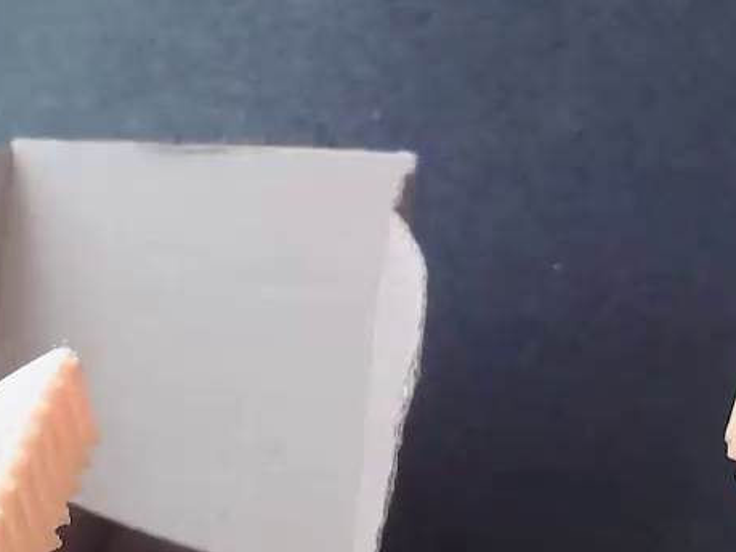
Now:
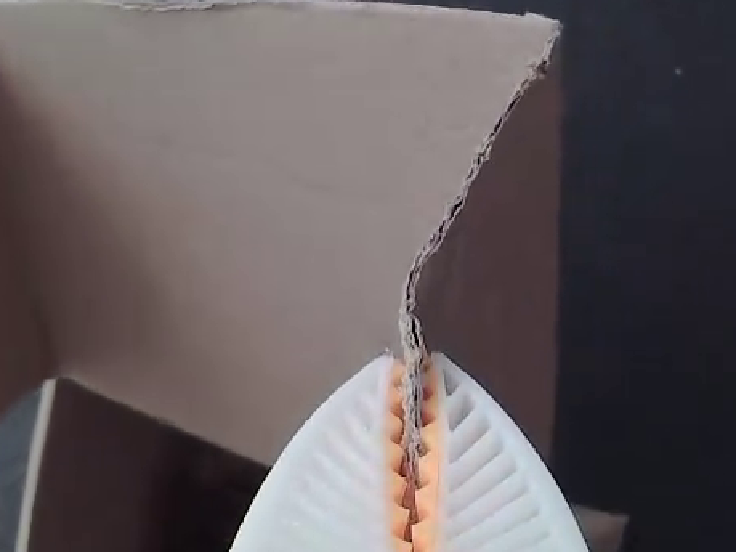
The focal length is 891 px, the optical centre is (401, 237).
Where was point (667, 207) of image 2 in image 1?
[532, 384]
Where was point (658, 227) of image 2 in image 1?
[522, 400]
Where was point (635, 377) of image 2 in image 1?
[494, 525]
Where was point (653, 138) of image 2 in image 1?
[525, 325]
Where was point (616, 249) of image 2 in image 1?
[484, 418]
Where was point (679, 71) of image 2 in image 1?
[553, 268]
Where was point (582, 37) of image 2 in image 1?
[473, 236]
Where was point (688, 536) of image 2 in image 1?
out of view
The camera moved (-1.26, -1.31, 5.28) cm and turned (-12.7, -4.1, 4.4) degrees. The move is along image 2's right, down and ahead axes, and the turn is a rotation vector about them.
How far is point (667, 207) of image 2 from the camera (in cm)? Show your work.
In image 1: (532, 384)
Lens distortion: too large to triangulate
Depth by eye ≈ 28.9 cm
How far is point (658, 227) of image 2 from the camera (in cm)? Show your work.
In image 1: (522, 400)
Lens distortion: too large to triangulate
Depth by eye ≈ 28.9 cm
